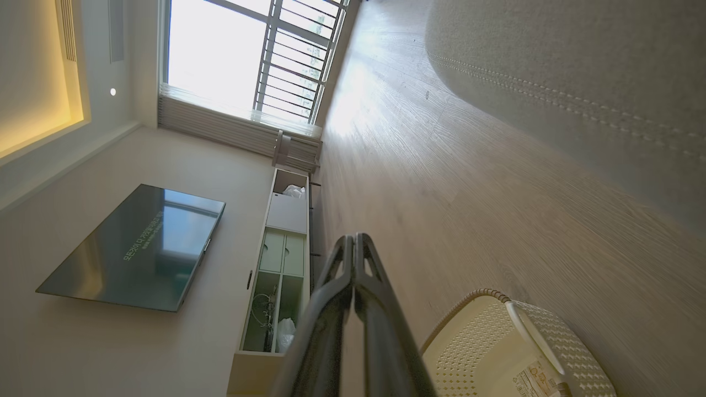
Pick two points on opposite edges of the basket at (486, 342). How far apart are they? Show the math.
Real size ≈ 24.8 cm
Endpoints: (424, 342), (582, 342)
Apparent size = 582 − 424 = 158 px
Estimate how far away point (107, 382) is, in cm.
127.4
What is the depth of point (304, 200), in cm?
236.9
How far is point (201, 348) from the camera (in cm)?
154.3
